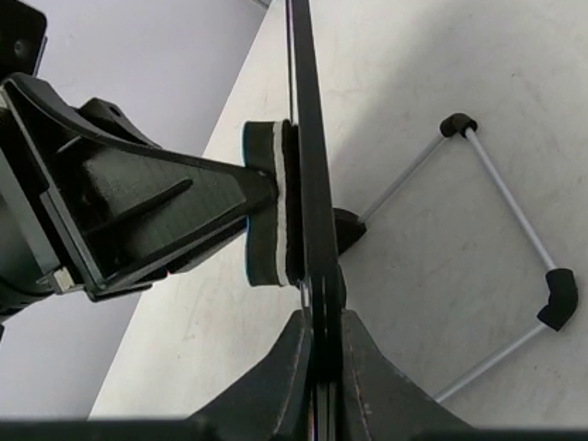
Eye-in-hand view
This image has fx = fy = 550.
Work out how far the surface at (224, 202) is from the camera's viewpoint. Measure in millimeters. Approximately 242mm.
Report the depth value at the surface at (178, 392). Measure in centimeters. It's about 53.7cm away.
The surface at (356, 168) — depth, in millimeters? 415mm or so.
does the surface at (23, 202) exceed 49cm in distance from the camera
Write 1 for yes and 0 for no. 0
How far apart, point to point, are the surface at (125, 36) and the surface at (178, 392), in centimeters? Approximately 51.3cm.
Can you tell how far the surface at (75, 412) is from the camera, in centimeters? I'd estimate 83.4cm.
